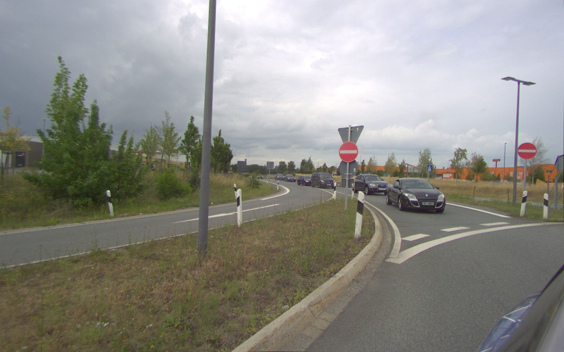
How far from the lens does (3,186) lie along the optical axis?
1274 centimetres

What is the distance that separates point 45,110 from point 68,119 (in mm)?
2125

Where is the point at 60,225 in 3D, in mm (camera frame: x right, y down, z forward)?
(-7104, 1649, 9496)

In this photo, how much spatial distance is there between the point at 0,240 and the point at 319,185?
3033 centimetres

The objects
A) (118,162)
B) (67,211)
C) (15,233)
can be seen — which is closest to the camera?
(15,233)

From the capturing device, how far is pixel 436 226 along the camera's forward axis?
8380 mm

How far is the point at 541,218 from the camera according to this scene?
35.3 feet

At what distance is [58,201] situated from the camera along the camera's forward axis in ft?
42.6

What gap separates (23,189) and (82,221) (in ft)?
16.4

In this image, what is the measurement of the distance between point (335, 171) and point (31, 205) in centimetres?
1276

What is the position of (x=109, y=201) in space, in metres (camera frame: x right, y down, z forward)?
(-8.18, 1.37, 14.14)

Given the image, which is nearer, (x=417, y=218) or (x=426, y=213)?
(x=417, y=218)

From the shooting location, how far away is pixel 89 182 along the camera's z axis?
513 inches

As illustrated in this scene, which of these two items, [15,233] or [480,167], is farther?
[480,167]

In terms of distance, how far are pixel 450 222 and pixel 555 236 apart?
243cm

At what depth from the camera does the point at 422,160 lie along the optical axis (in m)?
53.7

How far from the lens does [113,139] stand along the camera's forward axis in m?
15.4

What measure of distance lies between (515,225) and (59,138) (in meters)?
18.6

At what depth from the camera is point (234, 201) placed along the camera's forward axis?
18.0 meters

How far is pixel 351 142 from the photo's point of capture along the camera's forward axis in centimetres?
1067

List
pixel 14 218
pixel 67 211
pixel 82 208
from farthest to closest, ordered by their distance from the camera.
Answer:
pixel 82 208 > pixel 67 211 > pixel 14 218

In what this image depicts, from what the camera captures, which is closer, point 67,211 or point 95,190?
point 67,211

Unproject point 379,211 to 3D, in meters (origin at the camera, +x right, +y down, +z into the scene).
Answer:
(4.12, 1.51, 11.79)
